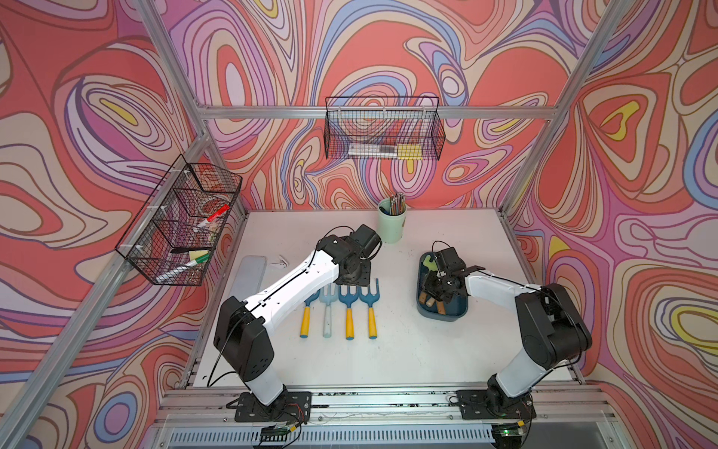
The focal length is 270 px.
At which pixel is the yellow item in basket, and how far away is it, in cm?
(414, 149), 92.9 cm
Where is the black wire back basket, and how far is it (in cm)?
(379, 128), 98.3 cm
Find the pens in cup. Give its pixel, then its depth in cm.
(397, 201), 101.1 cm
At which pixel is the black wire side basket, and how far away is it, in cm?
(171, 241), 75.2 cm
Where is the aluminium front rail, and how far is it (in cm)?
(415, 417), 74.3 cm
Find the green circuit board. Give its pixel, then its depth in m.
(278, 432), 0.715 m
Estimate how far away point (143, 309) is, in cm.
70.8
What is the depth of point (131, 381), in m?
0.666
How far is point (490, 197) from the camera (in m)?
1.229
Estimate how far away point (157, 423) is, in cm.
73.6
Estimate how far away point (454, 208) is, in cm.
125.9
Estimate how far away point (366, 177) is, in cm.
114.8
